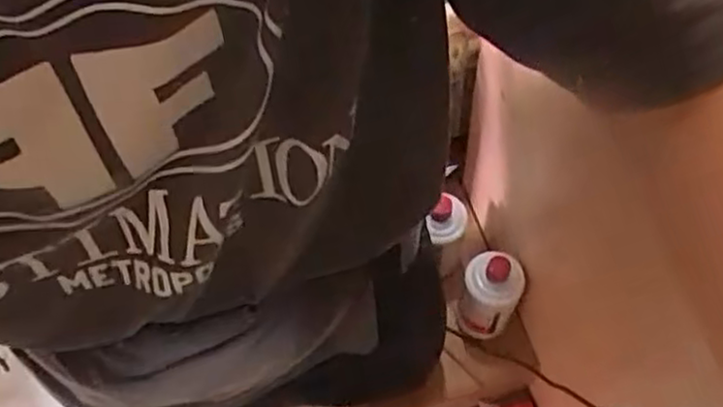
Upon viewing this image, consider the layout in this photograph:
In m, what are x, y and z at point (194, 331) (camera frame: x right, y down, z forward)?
(-0.112, 0.086, 0.489)

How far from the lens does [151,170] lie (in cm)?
31.9

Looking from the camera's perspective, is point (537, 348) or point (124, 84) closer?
point (124, 84)

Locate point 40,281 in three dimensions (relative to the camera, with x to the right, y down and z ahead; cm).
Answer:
(-16.3, 4.0, 36.9)

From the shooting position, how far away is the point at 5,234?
31.0 centimetres

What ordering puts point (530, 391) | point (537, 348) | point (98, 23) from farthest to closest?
1. point (530, 391)
2. point (537, 348)
3. point (98, 23)

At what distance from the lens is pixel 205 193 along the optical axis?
0.339 meters

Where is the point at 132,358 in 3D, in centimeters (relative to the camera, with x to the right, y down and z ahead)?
(-15.3, 10.3, 48.7)

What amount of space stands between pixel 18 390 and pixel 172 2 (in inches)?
53.78

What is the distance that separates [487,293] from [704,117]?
628 millimetres

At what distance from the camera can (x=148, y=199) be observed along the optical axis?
353 millimetres

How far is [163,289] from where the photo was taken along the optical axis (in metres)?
0.383

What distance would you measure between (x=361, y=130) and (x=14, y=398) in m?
1.289

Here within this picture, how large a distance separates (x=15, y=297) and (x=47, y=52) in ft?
0.552

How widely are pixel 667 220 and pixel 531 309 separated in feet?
1.904

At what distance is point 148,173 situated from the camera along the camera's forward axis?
12.60 inches

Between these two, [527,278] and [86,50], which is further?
[527,278]

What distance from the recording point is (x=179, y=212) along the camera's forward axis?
1.162ft

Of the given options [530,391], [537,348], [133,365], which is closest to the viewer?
[133,365]

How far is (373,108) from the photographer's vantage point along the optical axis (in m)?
0.359

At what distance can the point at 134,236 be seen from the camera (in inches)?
14.56

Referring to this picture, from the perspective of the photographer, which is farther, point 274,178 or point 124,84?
point 274,178
